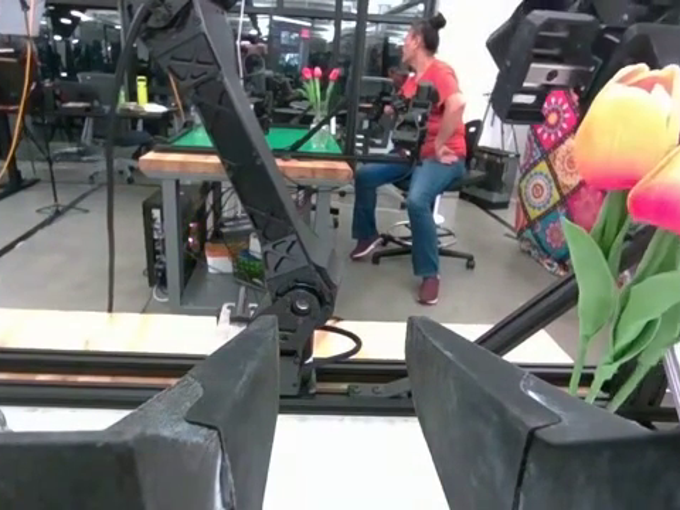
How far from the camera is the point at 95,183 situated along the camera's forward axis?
4168 millimetres

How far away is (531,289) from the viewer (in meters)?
2.833

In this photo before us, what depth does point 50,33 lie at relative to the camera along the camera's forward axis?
3.461m

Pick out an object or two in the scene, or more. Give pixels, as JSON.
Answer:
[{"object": "person", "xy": [444, 111]}]

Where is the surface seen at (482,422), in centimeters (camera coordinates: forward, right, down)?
(7.2, 2.2, 2.6)

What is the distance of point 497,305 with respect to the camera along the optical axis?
2.619 m

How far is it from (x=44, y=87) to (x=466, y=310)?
3440 mm

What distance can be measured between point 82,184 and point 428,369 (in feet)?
15.551

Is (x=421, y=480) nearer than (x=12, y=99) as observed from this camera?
Yes

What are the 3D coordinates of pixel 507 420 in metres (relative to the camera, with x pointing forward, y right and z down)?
(0.065, 0.023, 0.023)

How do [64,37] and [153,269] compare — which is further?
[64,37]

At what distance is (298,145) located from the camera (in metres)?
1.823

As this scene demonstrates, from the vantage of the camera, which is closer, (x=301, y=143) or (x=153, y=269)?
(x=301, y=143)

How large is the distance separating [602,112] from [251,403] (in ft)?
0.559

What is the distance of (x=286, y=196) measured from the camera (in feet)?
1.354

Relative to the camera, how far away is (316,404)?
451mm

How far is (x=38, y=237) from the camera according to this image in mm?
2929

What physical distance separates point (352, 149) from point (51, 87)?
9.330 feet
